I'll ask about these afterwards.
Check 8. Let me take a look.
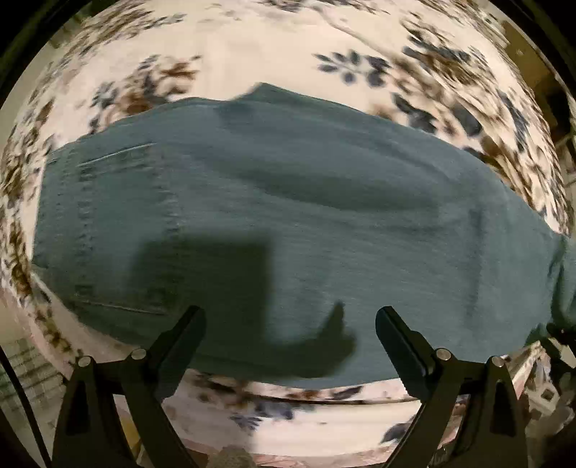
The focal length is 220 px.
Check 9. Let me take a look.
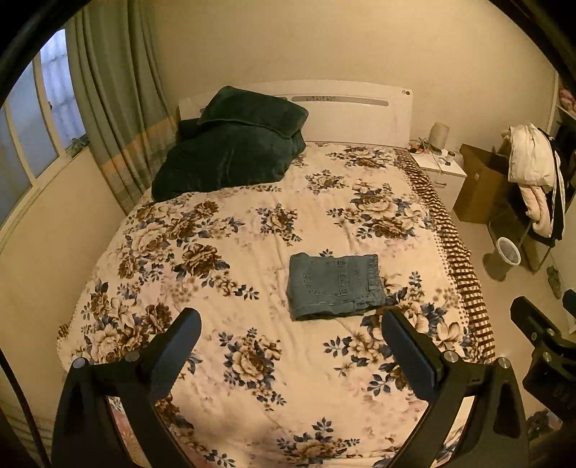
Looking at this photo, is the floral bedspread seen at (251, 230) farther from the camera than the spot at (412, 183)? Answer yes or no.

No.

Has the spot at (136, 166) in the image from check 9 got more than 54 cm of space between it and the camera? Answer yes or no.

Yes.

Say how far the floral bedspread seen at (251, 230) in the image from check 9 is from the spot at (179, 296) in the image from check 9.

Best guess: 42.0 cm.

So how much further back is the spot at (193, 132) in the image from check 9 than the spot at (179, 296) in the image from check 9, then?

Depth difference is 67.0 cm.

